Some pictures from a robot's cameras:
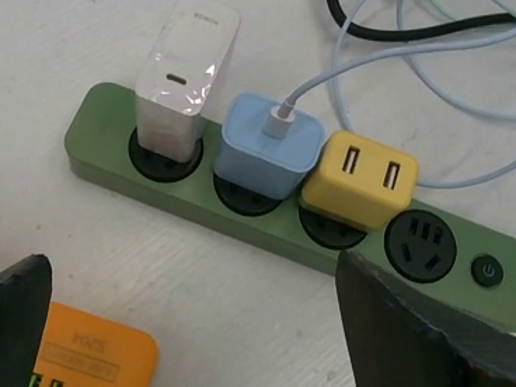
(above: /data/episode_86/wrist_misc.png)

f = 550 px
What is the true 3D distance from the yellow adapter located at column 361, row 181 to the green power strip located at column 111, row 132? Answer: 12.3 cm.
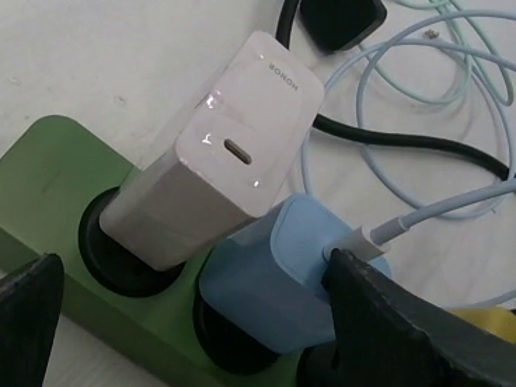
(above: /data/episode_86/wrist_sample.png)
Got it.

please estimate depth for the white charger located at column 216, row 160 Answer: 13.0 cm.
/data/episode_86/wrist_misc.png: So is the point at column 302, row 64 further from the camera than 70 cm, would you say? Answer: Nope.
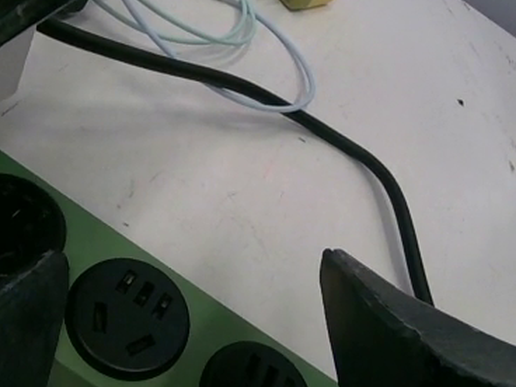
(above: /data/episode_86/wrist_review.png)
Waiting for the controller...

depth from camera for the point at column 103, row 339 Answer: 14.6 cm.
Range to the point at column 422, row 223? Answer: 29.1 cm.
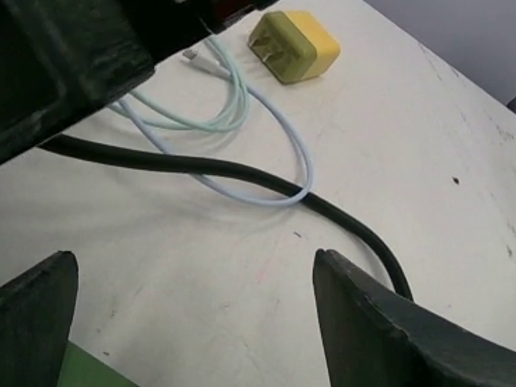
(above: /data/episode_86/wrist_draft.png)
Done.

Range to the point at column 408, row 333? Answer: 9.1 cm.
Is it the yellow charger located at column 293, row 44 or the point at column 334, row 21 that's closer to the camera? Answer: The yellow charger located at column 293, row 44.
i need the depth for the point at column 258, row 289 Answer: 23.2 cm.
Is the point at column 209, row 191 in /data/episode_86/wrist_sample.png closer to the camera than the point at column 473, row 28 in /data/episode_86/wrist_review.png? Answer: Yep.
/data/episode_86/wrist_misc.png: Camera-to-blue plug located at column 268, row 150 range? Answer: 22.8 cm.
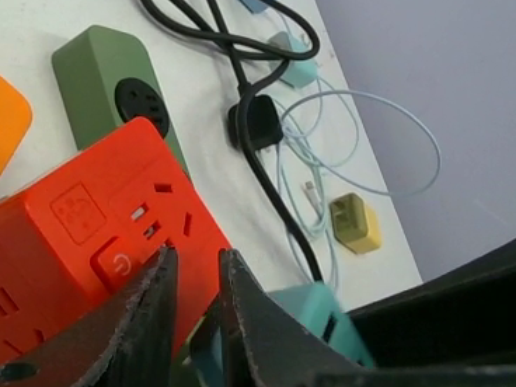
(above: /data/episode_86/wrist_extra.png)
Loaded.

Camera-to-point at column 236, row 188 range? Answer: 38.0 cm.
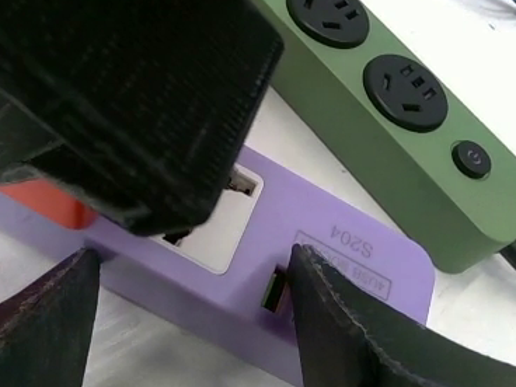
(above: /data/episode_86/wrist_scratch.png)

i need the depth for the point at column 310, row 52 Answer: 20.8 cm.
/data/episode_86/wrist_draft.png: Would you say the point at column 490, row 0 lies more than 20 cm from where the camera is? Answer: Yep.
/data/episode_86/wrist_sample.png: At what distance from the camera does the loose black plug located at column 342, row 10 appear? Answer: 27.4 cm.
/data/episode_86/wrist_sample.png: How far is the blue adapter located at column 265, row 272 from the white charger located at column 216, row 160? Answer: 3.8 cm.
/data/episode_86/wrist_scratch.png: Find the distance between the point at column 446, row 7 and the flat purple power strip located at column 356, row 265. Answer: 20.8 cm.
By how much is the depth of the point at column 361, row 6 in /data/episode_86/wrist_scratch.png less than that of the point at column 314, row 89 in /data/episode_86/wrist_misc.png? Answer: 9.5 cm.
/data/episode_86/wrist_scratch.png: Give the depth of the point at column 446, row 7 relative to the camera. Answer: 30.8 cm.
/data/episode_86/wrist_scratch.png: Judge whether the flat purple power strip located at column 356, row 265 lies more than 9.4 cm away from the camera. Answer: Yep.
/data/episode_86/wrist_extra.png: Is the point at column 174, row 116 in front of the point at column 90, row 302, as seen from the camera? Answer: Nope.
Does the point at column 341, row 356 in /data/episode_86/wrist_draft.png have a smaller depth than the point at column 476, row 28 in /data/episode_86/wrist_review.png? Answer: Yep.
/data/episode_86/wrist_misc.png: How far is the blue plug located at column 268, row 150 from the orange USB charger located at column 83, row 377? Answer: 12.3 cm.
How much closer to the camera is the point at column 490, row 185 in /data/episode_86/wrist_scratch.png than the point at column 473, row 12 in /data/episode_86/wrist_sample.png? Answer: 15.3 cm.
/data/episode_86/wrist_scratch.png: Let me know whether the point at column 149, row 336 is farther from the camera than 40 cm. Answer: Nope.
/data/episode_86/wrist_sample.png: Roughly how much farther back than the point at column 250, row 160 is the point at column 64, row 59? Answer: 7.6 cm.
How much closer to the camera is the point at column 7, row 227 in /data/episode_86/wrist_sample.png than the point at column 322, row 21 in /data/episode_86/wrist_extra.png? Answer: 57.2 cm.
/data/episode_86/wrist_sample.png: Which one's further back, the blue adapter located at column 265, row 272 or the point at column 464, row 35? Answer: The point at column 464, row 35.
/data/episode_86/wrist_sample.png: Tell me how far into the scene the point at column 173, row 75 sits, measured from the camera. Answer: 23.7 cm.
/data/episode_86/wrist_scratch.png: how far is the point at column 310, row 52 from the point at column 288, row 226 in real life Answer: 8.1 cm.
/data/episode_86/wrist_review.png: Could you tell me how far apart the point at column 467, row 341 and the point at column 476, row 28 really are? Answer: 45.4 cm.
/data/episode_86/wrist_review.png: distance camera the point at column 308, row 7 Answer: 35.8 cm.
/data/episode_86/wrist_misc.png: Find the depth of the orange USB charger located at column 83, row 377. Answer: 22.9 cm.
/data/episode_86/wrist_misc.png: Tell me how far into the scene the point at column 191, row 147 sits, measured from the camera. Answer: 24.8 cm.
